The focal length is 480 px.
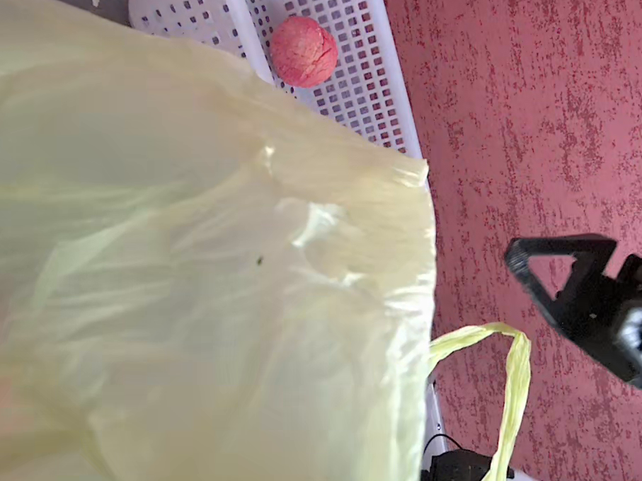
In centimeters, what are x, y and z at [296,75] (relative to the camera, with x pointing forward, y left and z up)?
(43.7, 2.0, 14.3)

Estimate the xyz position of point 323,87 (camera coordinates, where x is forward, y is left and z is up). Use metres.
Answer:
(0.500, -0.004, 0.152)

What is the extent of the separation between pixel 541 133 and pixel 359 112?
332 millimetres

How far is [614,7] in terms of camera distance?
1.967ft

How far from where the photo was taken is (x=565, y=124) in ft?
2.154

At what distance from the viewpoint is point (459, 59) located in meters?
0.704

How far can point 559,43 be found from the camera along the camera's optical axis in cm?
63.8

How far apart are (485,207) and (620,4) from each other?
320mm

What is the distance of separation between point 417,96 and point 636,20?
12.41 inches

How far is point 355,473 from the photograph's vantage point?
0.298 ft

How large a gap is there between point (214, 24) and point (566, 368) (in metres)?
0.710

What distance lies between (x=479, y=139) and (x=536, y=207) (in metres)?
0.131

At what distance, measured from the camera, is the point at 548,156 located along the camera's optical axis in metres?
0.677

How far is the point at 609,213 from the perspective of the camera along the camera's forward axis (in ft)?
2.156

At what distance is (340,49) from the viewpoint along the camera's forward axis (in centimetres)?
48.0

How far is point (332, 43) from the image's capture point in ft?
1.447

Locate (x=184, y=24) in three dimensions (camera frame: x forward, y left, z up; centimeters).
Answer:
(28.6, 7.9, 12.0)

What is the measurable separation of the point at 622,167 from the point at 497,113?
19.1cm
